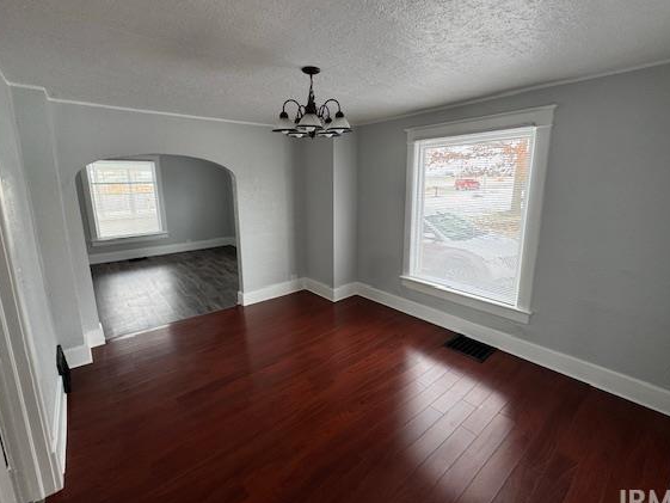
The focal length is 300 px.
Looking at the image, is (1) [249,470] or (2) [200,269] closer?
(1) [249,470]

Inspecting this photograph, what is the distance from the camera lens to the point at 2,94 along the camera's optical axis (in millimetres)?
1901

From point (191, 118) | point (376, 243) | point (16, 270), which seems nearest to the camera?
point (16, 270)

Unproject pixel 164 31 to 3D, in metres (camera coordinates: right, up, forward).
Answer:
(-0.86, 1.10, 1.46)

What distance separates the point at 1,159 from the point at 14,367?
1.11m

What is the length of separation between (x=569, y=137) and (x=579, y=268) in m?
1.03

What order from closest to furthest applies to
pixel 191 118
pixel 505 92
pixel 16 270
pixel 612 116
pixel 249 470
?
pixel 16 270, pixel 249 470, pixel 612 116, pixel 505 92, pixel 191 118

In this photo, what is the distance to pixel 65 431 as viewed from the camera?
2.06m

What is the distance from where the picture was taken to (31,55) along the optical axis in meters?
1.69

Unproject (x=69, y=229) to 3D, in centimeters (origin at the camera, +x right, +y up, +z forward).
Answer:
(-251, 21, 283)

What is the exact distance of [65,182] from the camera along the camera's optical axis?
274 cm

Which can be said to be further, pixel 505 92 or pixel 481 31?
pixel 505 92

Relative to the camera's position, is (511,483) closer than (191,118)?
Yes

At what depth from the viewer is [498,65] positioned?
6.45ft

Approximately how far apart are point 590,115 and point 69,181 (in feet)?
14.5

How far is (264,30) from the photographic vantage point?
1467 millimetres

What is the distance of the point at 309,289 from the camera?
15.3 feet

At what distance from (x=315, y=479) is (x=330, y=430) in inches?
13.7

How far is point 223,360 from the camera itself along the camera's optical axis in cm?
290

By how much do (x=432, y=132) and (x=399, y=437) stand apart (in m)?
2.80

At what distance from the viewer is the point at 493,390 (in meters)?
2.51

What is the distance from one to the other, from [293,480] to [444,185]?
2.86 m

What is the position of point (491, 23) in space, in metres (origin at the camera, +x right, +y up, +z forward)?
(0.75, 1.10, 1.43)
